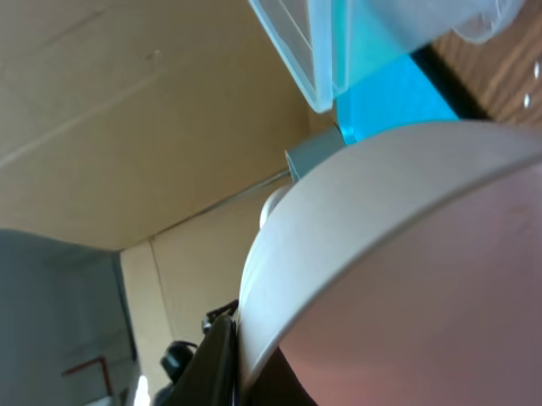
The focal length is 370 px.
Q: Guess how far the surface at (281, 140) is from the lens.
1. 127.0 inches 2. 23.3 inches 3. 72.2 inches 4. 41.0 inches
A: 4
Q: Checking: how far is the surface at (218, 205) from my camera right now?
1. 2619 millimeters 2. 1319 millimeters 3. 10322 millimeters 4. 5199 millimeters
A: 2
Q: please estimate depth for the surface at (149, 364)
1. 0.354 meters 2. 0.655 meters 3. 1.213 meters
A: 3
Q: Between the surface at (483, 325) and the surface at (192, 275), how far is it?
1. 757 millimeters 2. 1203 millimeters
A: 2
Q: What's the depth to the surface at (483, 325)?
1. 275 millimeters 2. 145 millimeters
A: 2
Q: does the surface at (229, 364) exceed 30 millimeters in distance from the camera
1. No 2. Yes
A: 2
